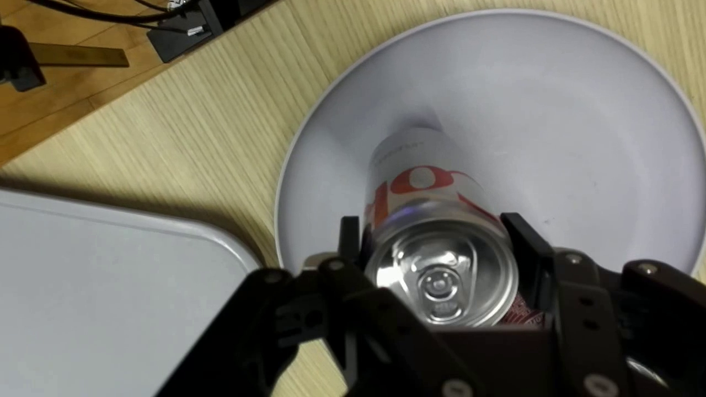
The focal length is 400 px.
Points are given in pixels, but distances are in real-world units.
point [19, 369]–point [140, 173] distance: 22cm
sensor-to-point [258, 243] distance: 29cm
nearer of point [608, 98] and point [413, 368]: point [413, 368]
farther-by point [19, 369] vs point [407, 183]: 17cm
